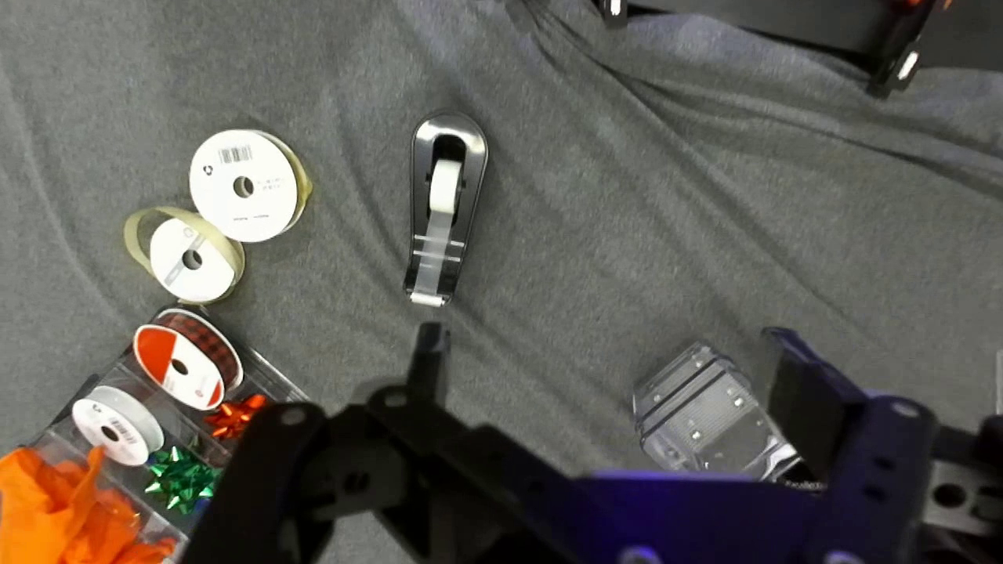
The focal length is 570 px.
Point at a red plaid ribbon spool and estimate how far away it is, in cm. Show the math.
Pixel: (186, 355)
Opposite edges: (150, 323), (226, 391)
Span in pixels = sqrt((226 - 150)^2 + (391 - 323)^2) = 102 px
Physical span ≈ 8.9 cm
Depth = focal length * physical span / span in pixels = 570 * 8.9 / 102 = 49.7 cm
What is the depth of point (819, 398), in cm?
13.1
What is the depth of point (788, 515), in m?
0.088
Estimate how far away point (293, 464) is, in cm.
9.4
